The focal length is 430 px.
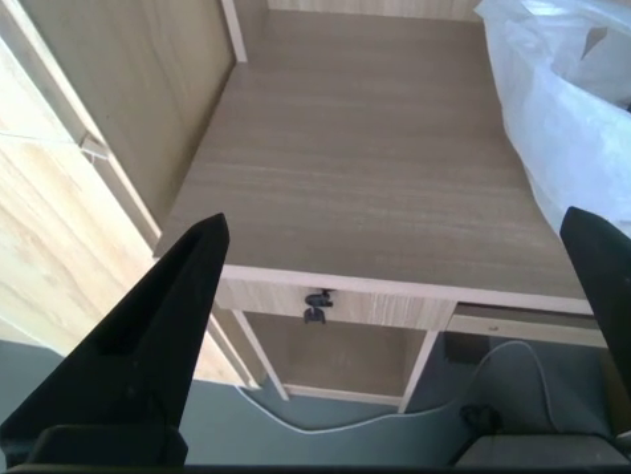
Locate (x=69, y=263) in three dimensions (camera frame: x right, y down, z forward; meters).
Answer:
(-0.323, 0.036, 0.609)

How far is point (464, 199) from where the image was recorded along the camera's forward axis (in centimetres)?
47.7

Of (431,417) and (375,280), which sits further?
(431,417)

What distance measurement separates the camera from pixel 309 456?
987 millimetres

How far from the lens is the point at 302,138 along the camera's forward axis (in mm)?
543

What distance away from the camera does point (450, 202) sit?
18.73 inches

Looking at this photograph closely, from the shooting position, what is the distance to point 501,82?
41.1 centimetres

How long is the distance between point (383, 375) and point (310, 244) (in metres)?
0.607

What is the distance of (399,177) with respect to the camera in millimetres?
500

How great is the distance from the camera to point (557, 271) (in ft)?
1.377

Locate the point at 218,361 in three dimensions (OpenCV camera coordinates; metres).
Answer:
(-0.187, 0.245, 0.874)

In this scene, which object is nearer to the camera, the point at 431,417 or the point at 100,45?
the point at 100,45

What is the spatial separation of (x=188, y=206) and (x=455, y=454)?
2.699 ft

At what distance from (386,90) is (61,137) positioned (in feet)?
1.264

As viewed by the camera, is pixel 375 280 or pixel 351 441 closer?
pixel 375 280

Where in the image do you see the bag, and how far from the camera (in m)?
(605, 117), 0.325 m

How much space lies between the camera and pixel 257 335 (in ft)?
2.343

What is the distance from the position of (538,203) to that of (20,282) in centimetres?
73.9
